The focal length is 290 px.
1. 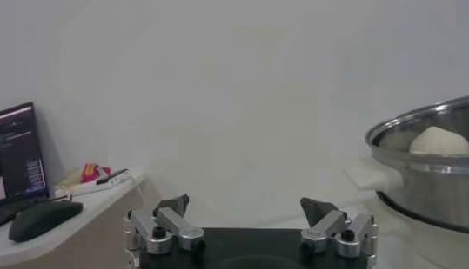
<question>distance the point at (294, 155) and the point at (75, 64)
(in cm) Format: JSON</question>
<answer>{"value_cm": 57.9}</answer>
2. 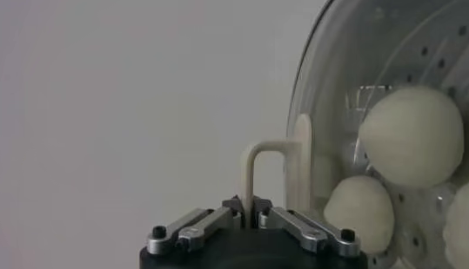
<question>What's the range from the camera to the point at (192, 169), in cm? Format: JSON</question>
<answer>{"value_cm": 48.7}</answer>
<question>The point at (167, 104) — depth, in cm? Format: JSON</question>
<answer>{"value_cm": 48.5}</answer>
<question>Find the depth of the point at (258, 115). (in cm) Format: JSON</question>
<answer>{"value_cm": 49.2}</answer>
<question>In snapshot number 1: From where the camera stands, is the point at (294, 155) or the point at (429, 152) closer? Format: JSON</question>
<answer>{"value": "point at (429, 152)"}</answer>
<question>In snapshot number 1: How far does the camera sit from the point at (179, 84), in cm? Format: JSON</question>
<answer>{"value_cm": 67.7}</answer>
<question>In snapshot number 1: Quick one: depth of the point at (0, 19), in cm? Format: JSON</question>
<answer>{"value_cm": 72.1}</answer>
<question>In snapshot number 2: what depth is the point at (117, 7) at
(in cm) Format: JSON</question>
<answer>{"value_cm": 47.8}</answer>
